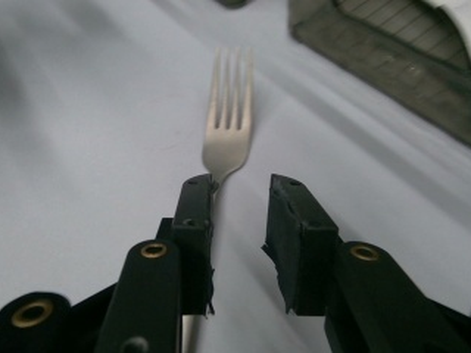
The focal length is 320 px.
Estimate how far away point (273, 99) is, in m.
0.17
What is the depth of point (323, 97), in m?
0.17
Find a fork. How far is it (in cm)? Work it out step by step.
Position in the image: (228, 111)
Endpoints: (207, 112), (252, 118)
Size in pixels = √((252 − 207)² + (118 − 112)²) = 45 px
True size ≈ 2.6 cm
Depth = focal length × true size ÷ size in pixels = 320 × 2.6 ÷ 45 = 18.5 cm
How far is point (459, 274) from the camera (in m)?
0.12
